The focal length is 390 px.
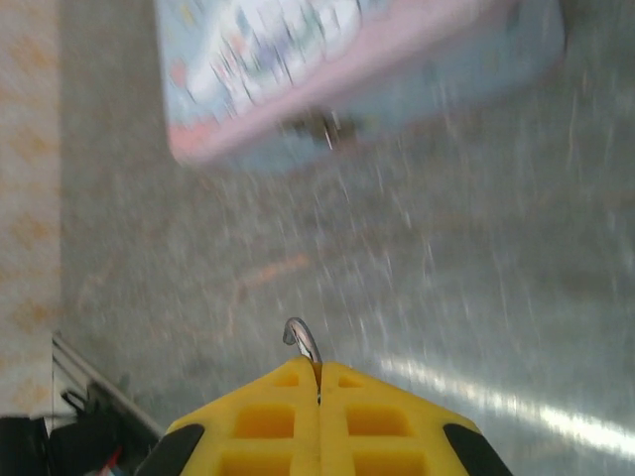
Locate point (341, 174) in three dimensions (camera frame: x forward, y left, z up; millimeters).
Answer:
(223, -12, 35)

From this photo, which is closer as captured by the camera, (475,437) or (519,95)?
(475,437)

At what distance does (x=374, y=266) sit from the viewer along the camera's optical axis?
0.209m

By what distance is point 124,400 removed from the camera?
45.5 centimetres

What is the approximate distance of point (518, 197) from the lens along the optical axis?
0.160 metres

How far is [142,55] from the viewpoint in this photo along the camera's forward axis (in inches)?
15.83

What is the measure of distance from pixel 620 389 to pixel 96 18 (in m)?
0.628

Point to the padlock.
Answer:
(301, 339)

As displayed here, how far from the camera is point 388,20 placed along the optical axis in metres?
0.114

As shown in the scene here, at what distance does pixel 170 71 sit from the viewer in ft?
0.671

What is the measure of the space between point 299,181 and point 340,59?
0.125 metres

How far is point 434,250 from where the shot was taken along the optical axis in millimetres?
186

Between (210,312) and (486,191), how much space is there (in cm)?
24.0

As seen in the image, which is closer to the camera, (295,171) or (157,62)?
(295,171)

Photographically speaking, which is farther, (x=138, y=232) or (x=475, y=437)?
(x=138, y=232)

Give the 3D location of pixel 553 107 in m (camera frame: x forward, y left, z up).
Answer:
(0.150, -0.091, 0.050)

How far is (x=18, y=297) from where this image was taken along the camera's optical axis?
2.072 ft

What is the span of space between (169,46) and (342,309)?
173 millimetres
